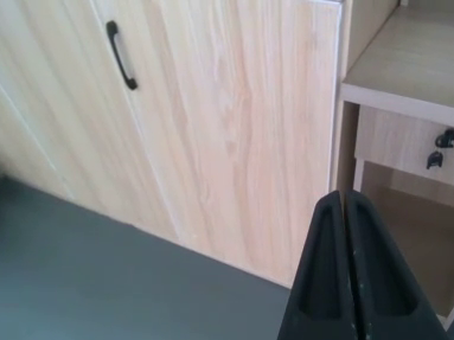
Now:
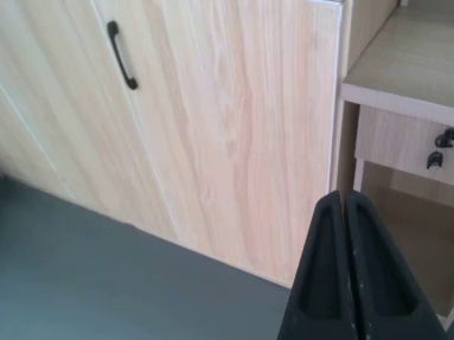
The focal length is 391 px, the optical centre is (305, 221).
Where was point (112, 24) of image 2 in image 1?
[111, 24]
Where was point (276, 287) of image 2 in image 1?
[276, 287]
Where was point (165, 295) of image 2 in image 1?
[165, 295]
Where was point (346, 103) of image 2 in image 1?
[346, 103]
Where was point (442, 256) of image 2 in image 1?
[442, 256]
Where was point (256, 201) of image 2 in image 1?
[256, 202]
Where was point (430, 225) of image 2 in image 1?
[431, 225]
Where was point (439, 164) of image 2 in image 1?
[439, 164]
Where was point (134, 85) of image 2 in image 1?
[134, 86]
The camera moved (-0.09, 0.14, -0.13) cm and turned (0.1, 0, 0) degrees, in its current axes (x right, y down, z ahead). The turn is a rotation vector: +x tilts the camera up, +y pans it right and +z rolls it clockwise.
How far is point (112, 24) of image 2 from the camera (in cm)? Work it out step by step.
Match in image 1: (111, 24)
Lens distortion: small
Without the rotation = (111, 24) rotated by (-0.1, 0, 0) degrees = (111, 25)
Parallax in x = 111 - 112 = -1 px, too small to triangulate
Depth by eye ≈ 61.8 cm
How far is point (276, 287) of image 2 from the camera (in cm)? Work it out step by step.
Match in image 1: (276, 287)
Lens distortion: small
Without the rotation = (276, 287) rotated by (-0.1, 0, 0) degrees = (276, 288)
Parallax in y = 288 - 287 = 1 px, too small to triangulate
Depth by eye ≈ 105.1 cm
